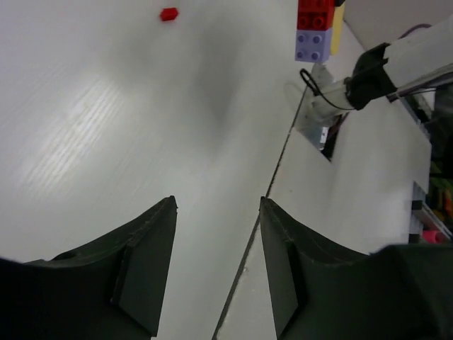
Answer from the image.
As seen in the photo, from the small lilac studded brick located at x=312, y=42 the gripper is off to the left.
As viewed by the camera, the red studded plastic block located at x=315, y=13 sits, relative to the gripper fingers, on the right.
